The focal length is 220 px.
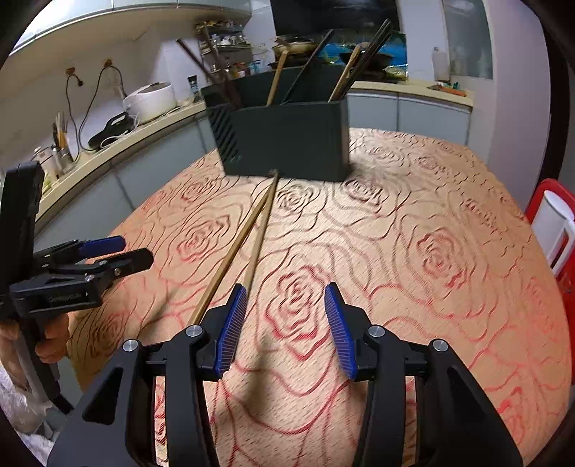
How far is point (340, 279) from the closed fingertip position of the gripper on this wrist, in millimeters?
66

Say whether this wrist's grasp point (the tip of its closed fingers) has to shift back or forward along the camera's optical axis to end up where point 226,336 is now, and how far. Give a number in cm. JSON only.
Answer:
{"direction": "back", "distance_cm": 4.8}

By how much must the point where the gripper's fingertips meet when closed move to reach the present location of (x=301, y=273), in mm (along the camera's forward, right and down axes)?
(60, 13, -4)

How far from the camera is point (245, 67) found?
1.259 m

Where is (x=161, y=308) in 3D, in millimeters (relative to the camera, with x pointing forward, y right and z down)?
(176, -117, 69)

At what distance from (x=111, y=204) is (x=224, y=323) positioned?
73.6 centimetres

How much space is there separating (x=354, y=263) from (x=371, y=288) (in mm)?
29

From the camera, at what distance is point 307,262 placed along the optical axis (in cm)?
19.8

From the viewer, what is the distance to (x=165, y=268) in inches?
8.53

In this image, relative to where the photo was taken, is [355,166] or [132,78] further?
[132,78]

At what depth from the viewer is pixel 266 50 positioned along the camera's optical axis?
1262 millimetres

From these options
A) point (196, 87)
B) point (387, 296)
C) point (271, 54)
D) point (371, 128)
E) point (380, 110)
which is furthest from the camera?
point (271, 54)

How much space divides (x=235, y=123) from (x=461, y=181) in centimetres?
37.0

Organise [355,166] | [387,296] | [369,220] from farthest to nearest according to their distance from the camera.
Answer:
[355,166]
[369,220]
[387,296]

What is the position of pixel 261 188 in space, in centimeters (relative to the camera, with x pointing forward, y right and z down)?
(31.5, -3.5, -6.9)

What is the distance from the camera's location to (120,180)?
57.1cm

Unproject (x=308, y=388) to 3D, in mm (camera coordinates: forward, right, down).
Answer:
(116, 15, 98)

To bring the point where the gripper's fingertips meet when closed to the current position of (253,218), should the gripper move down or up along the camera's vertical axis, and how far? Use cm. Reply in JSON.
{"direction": "up", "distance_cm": 5.6}

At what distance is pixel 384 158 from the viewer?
13.59 inches

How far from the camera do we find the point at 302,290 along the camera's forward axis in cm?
17.6

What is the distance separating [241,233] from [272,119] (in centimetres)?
15.9

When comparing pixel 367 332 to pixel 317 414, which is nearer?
pixel 367 332

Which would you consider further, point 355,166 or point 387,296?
point 355,166

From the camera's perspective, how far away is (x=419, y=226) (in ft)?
0.690

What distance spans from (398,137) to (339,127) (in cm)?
28.8

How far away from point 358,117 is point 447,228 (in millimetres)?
965

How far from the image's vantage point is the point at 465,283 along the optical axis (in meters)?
0.146
